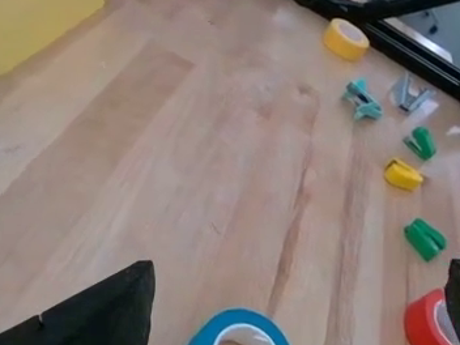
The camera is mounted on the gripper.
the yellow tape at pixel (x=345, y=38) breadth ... 6.3cm
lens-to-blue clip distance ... 50.0cm
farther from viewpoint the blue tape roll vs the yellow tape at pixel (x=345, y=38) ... the yellow tape
